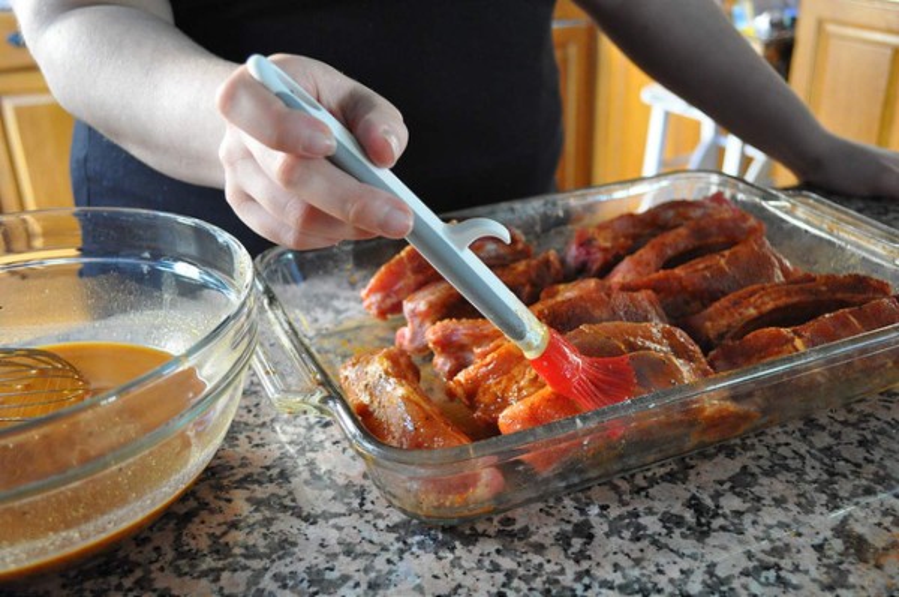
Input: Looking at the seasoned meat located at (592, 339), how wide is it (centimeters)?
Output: 4.3 cm
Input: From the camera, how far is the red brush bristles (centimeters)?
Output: 58.3 cm
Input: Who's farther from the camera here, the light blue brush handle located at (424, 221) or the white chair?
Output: the white chair
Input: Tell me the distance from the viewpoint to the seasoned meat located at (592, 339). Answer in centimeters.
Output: 63.0 cm
